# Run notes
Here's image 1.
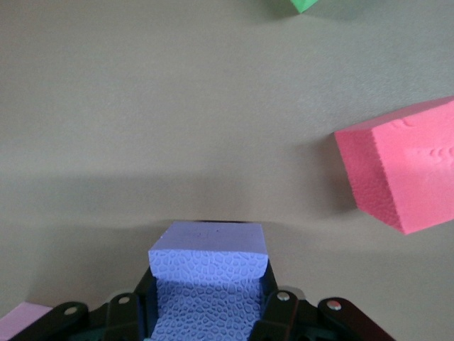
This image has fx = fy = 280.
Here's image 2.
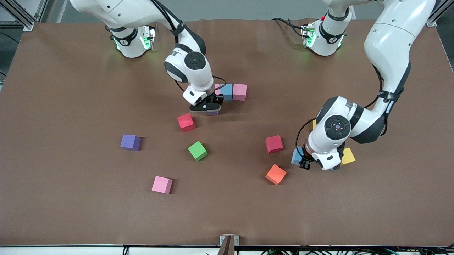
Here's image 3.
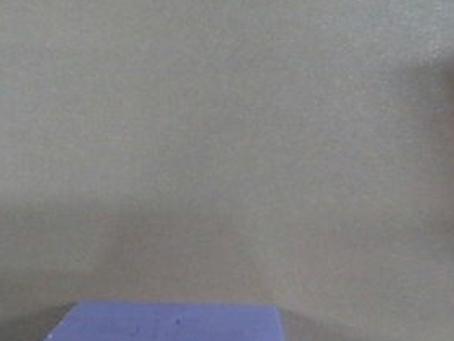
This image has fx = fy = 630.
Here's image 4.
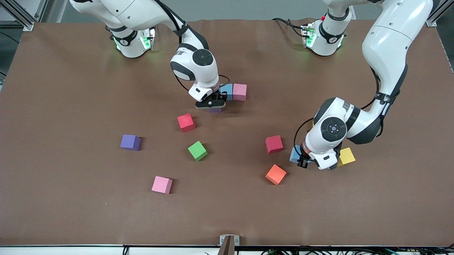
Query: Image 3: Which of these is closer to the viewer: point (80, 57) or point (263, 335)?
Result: point (263, 335)
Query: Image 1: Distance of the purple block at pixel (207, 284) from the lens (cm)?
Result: 13.4 cm
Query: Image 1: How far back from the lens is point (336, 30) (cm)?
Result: 19.1 cm
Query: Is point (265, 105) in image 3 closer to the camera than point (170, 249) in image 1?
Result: no
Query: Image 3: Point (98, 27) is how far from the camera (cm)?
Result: 18.3 cm
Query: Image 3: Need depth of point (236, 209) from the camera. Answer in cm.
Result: 18.7 cm
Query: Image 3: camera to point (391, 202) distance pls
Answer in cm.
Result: 18.7 cm
